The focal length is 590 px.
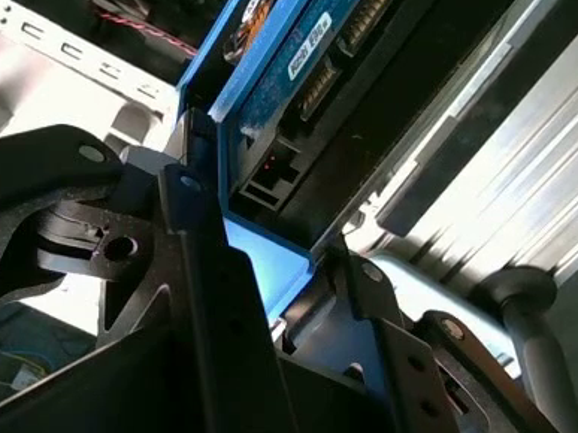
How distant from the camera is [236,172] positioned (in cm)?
14.0

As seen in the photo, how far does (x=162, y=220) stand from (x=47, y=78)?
423 mm

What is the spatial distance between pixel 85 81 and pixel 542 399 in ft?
1.548

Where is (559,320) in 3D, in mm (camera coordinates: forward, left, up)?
(1698, -727, -282)

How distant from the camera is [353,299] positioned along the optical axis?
4.78 inches

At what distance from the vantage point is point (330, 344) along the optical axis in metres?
0.119

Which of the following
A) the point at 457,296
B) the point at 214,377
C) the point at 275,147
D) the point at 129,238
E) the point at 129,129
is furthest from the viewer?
the point at 457,296

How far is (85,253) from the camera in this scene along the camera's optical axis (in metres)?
0.110

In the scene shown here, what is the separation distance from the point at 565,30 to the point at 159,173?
0.260 m

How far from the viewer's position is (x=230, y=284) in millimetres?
90

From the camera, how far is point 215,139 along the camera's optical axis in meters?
0.149

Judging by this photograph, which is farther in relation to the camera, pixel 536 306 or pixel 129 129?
pixel 536 306

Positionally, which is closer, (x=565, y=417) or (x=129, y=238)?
(x=129, y=238)

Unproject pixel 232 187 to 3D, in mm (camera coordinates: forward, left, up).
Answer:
(137, 13, 7)

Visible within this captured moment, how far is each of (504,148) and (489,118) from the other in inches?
8.52

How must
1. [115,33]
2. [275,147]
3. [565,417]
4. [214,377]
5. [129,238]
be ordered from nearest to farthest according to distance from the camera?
1. [214,377]
2. [129,238]
3. [275,147]
4. [115,33]
5. [565,417]

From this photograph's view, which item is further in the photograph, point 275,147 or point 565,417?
point 565,417

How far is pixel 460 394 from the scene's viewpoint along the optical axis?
0.114 meters

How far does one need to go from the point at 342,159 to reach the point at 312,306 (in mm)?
34

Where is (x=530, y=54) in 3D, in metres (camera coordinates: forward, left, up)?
(0.310, -0.119, 0.081)

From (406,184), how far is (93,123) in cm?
28.1

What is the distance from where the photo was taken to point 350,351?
11.0cm

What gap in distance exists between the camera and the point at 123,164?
11.1cm
